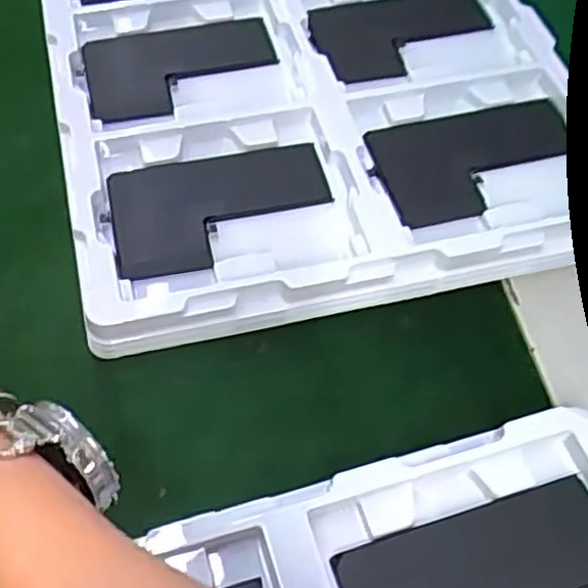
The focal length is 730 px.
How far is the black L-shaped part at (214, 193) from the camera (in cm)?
35.5
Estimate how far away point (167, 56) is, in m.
0.403
